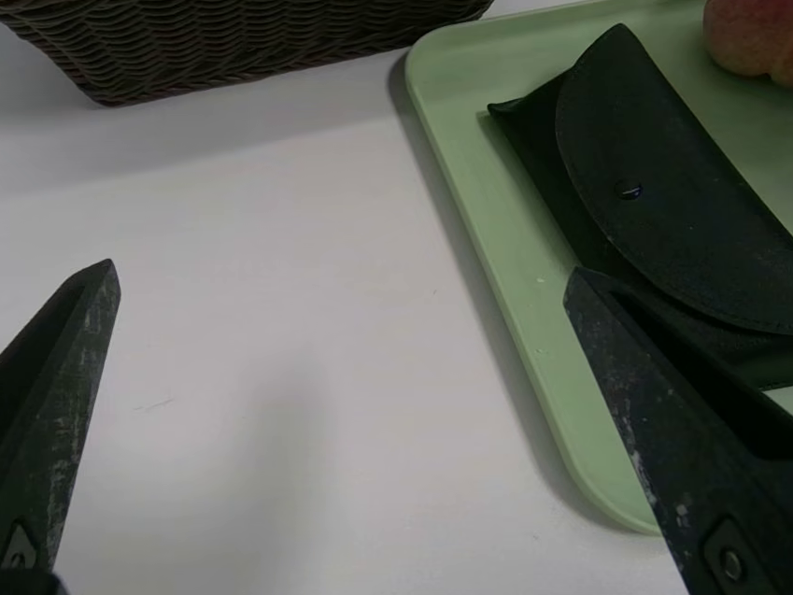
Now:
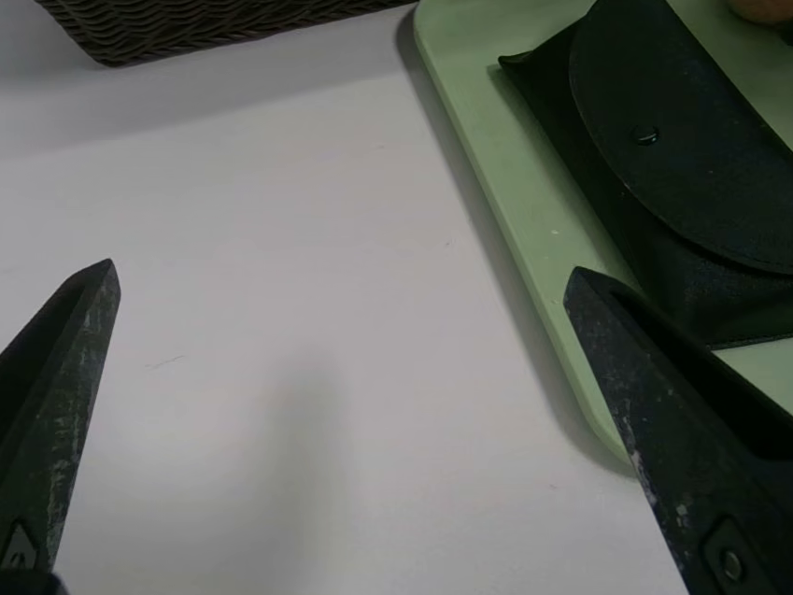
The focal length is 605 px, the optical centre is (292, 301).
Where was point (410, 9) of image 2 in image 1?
[402, 55]
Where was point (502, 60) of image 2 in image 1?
[490, 107]
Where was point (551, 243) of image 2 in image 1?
[536, 291]
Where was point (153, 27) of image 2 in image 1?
[150, 70]
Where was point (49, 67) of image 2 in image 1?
[48, 105]
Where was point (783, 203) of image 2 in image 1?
[760, 260]
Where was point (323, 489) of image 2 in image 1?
[308, 537]
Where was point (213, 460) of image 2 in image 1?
[200, 506]
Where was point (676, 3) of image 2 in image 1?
[661, 54]
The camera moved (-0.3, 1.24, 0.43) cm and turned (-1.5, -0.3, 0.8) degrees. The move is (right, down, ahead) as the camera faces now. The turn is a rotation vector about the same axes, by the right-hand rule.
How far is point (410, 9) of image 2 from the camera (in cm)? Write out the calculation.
In image 1: (402, 55)
Lens distortion: small
With the camera's turn undone = (402, 55) rotated by (1.5, 0.3, -0.8) degrees = (403, 35)
Shift in y = 35 − 9 = 26 px
Pixels from centre = 35 − 301 = -266 px
Depth = (focal length × move down − pixels from centre × move ahead) / shift = (605 × 1.24 − (-266) × 0.43) / 26 = (750.2 − (-114.38)) / 26 = 864.58 / 26 = 33.3 cm
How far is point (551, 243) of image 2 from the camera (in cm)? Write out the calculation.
In image 1: (536, 291)
Lens distortion: small
With the camera's turn undone = (536, 291) rotated by (1.5, 0.3, -0.8) degrees = (540, 272)
Shift in y = 272 − 243 = 29 px
Pixels from centre = 272 − 301 = -29 px
Depth = (focal length × move down − pixels from centre × move ahead) / shift = (605 × 1.24 − (-29) × 0.43) / 29 = (750.2 − (-12.47)) / 29 = 762.67 / 29 = 26.3 cm
